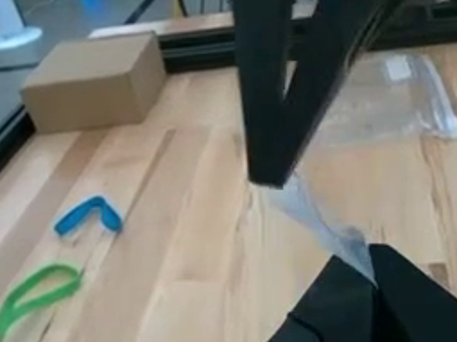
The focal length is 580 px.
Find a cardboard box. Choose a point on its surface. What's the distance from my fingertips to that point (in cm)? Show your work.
Where the fingertips would meet: at (370, 275), depth ~ 11.0 cm
Cardboard box: at (94, 85), depth ~ 51.9 cm
Forward = object depth - fingertip depth = 51.9 - 11.0 = 40.9 cm
Right of the fingertips ~ -20.9 cm
Down from the fingertips ~ -9.9 cm
Distance = sqrt(forward**2 + right**2 + down**2) = sqrt(40.9**2 + (-20.9)**2 + (-9.9)**2) = 47.0 cm
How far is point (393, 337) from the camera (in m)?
0.079
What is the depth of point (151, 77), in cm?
57.0
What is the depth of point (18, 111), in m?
0.548
